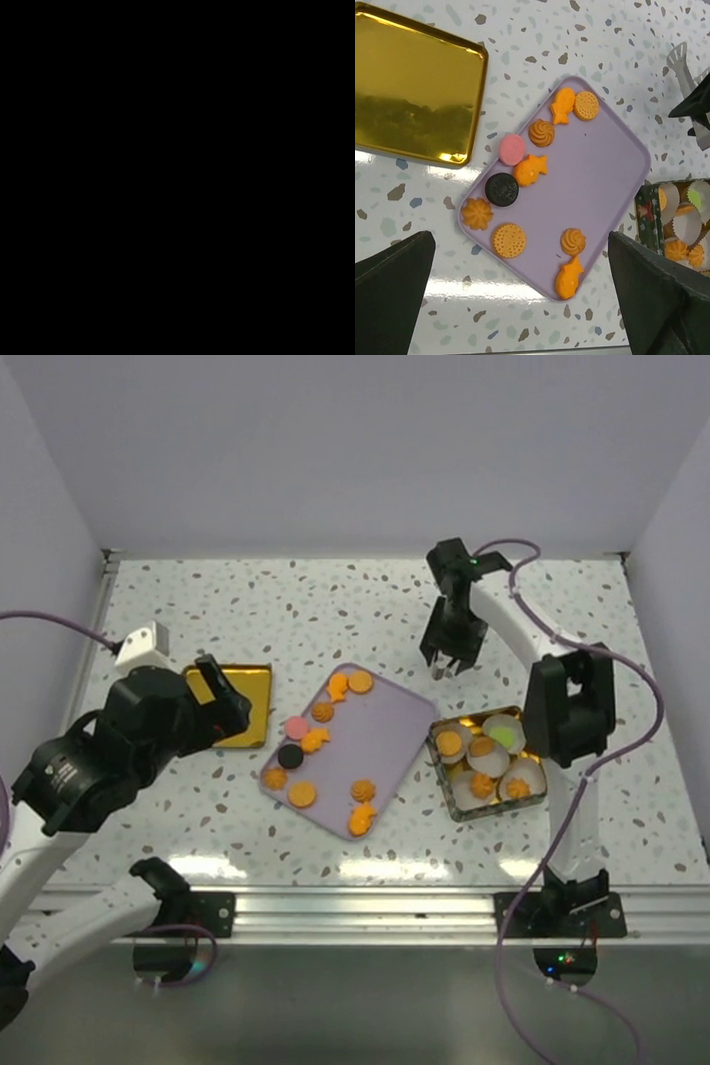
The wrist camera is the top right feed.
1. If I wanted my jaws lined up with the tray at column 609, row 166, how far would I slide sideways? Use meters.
0.132 m to the right
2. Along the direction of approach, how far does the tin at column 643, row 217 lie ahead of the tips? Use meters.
~0.219 m
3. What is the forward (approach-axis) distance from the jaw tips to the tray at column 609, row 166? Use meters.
~0.281 m
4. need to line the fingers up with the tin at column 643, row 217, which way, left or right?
Right
